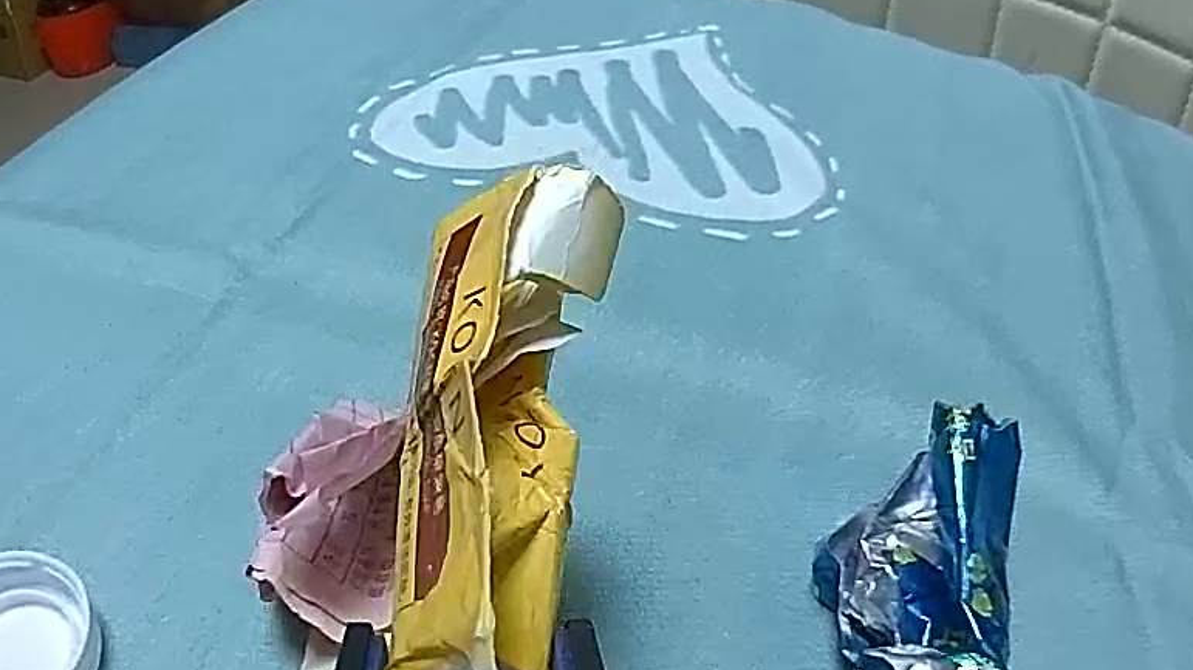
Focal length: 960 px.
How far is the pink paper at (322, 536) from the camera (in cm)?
17.2
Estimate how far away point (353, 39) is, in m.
0.372
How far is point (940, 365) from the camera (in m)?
0.230
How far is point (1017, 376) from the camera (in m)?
0.227
